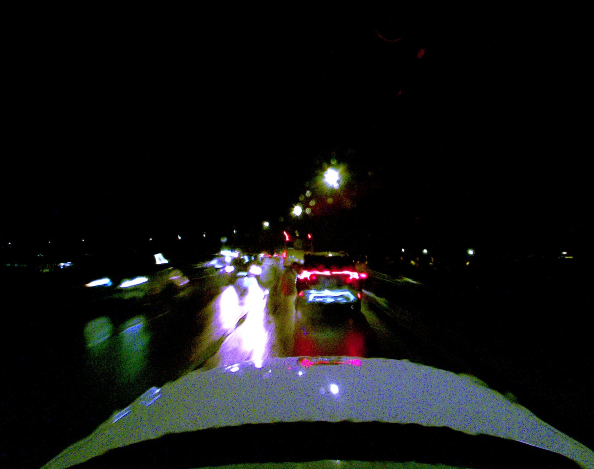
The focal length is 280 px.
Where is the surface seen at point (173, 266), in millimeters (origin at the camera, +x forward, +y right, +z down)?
(10218, -4326, 1140)

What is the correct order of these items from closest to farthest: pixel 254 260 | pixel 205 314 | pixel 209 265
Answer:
1. pixel 205 314
2. pixel 254 260
3. pixel 209 265

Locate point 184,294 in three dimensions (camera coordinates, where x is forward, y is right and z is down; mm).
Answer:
(10587, -4148, 2193)

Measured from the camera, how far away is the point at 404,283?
26.0 feet

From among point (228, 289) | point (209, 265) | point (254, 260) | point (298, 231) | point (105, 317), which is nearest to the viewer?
point (105, 317)

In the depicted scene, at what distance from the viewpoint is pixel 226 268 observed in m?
15.6

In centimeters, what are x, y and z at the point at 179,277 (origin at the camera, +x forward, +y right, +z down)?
(1054, -429, 157)

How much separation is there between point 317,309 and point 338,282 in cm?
76

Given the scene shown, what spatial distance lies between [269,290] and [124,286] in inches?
181

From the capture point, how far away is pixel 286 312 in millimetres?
6951

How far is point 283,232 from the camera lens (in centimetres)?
2271

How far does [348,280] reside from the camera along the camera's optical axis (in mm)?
6327

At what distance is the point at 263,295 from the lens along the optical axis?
382 inches

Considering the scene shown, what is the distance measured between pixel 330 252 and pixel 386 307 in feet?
7.44

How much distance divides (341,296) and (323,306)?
45cm

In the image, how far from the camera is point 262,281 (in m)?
14.8

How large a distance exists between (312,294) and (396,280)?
12.0 feet

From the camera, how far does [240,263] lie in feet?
51.1

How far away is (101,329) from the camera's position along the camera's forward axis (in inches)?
322

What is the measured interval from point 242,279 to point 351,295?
32.7 feet

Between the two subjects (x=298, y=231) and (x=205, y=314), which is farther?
(x=298, y=231)

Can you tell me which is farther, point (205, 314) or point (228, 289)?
point (228, 289)

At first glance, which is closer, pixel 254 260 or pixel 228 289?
pixel 228 289
